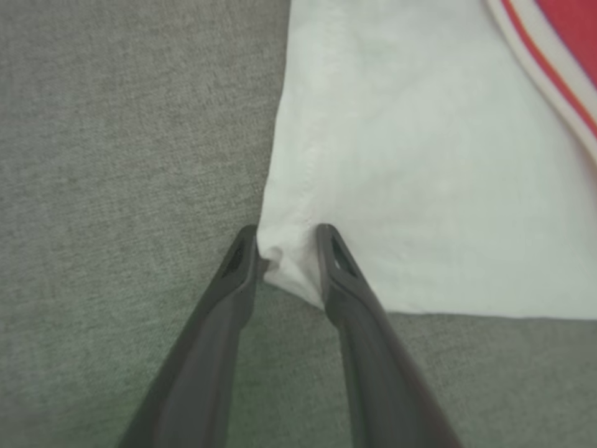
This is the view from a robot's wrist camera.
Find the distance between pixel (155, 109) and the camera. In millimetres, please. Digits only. 94
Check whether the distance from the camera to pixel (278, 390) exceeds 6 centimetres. Yes.
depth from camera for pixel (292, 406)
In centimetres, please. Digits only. 9.5
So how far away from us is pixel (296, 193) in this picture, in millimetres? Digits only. 95
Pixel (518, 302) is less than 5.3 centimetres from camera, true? No.
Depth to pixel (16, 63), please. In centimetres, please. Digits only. 9.1
